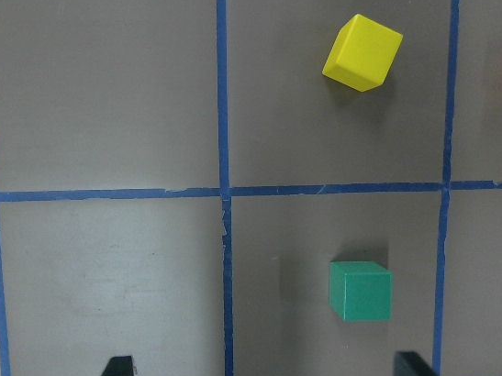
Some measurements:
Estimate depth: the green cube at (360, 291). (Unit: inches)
16.6 inches
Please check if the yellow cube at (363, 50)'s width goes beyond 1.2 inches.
yes
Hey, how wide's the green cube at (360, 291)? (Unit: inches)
2.6 inches
